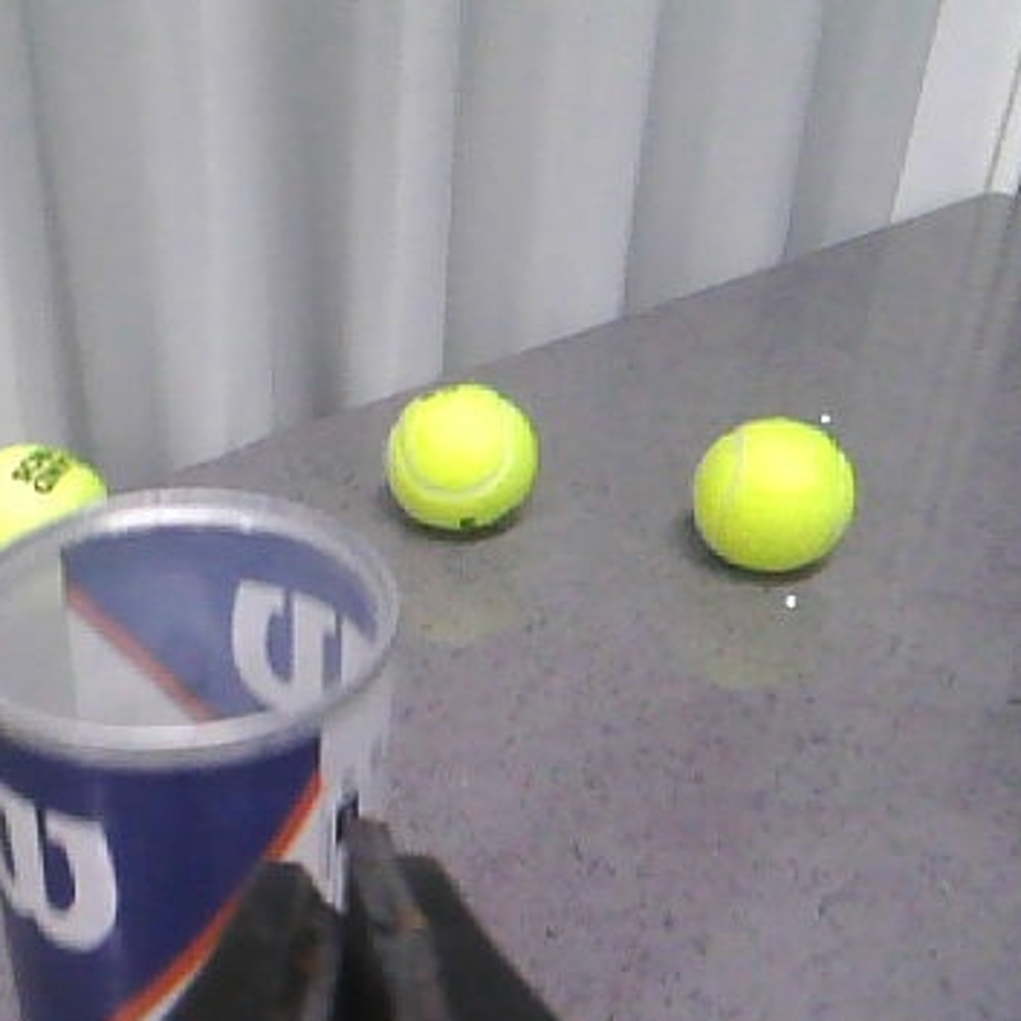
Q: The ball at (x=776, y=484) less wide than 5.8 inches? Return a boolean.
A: true
